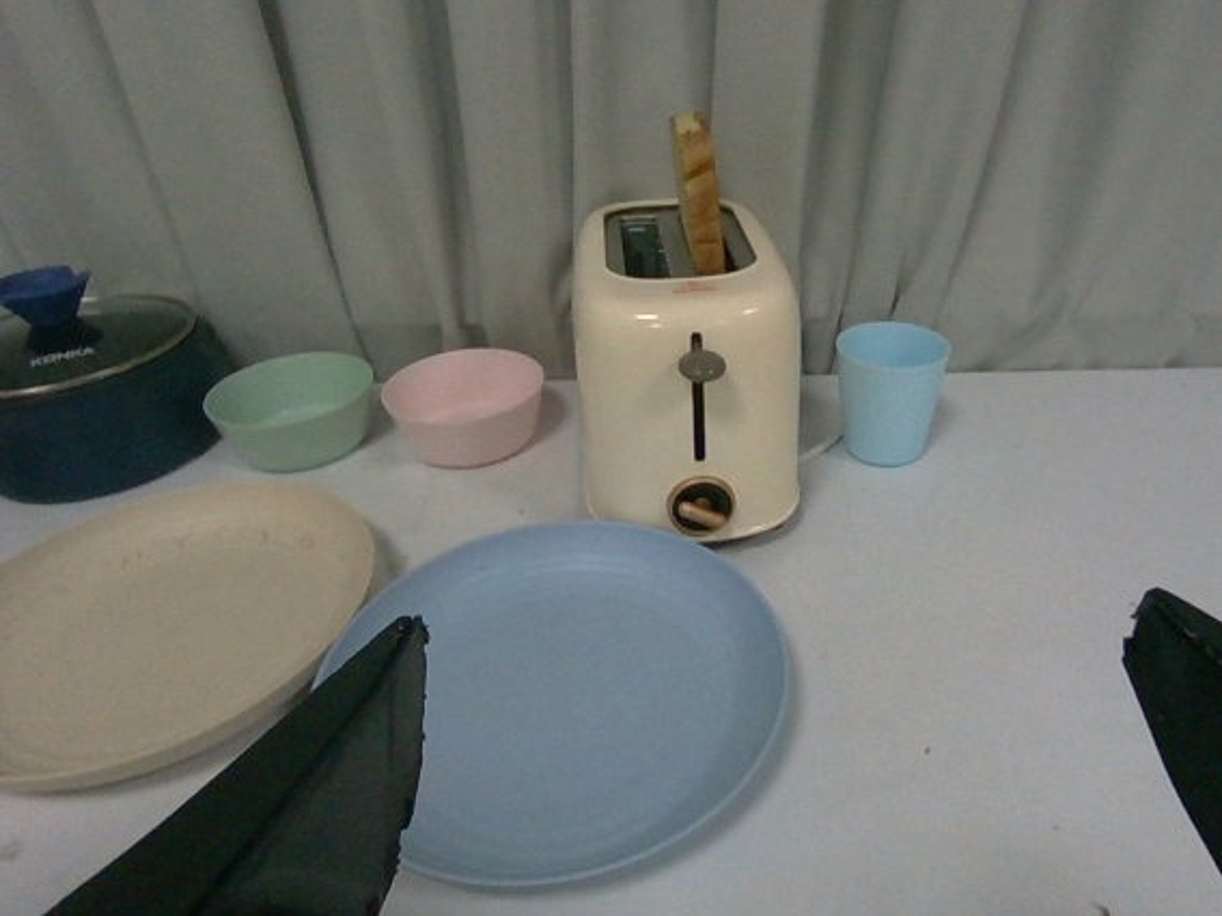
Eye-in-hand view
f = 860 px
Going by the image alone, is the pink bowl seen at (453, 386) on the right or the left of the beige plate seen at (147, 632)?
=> right
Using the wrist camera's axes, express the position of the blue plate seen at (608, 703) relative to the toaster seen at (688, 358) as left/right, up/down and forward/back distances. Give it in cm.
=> left: 4 cm / down: 17 cm / back: 3 cm
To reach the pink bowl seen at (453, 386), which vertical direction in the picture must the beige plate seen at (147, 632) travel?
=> up
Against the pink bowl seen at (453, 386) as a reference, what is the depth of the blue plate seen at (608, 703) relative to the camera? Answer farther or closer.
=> closer
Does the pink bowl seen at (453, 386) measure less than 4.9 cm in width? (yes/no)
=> no
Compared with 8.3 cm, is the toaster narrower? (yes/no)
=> no
